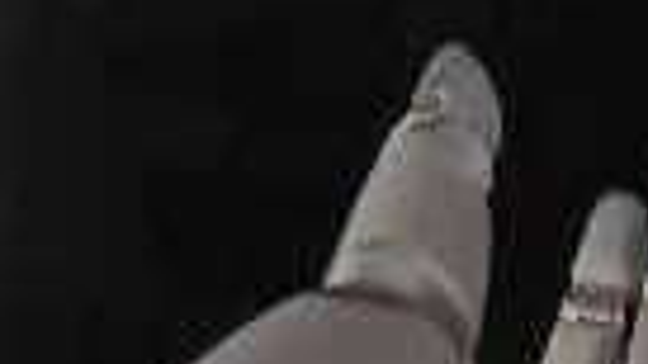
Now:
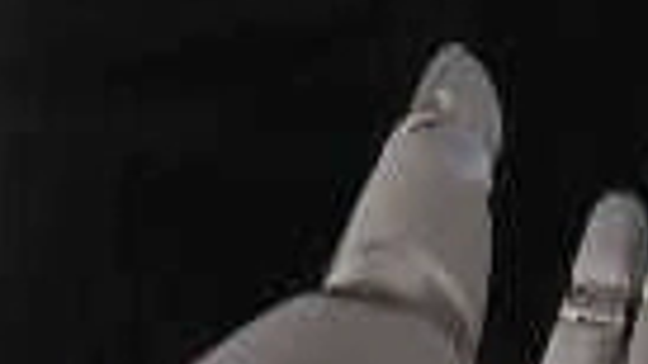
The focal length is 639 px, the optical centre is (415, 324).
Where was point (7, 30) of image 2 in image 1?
[18, 22]
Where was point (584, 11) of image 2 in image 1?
[599, 6]
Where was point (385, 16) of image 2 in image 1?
[399, 10]
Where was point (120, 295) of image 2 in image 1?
[132, 288]
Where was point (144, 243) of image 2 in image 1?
[156, 236]
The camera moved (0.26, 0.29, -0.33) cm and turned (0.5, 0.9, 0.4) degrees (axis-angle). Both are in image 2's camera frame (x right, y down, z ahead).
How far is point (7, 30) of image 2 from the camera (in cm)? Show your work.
In image 1: (18, 22)
Lens distortion: too large to triangulate
Depth by eye ≈ 105.1 cm
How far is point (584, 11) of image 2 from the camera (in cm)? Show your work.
In image 1: (599, 6)
Lens distortion: too large to triangulate
Depth by eye ≈ 74.0 cm
